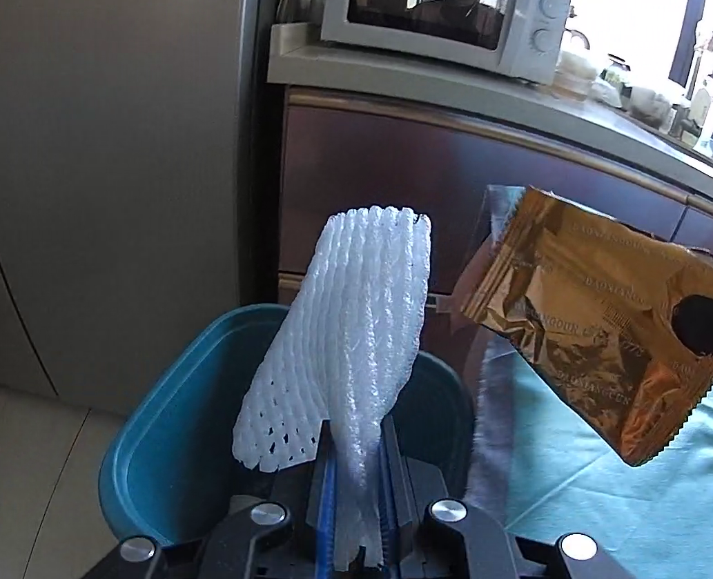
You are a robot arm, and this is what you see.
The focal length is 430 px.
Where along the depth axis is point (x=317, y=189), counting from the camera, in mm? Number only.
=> 658
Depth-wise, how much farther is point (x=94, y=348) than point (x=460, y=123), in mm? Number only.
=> 172
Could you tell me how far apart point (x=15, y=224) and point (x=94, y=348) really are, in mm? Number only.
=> 309
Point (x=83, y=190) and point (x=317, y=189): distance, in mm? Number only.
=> 372
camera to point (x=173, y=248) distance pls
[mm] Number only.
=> 615
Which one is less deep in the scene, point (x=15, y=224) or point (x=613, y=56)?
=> point (x=15, y=224)
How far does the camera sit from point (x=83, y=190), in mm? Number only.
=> 547
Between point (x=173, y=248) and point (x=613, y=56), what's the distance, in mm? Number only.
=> 1283
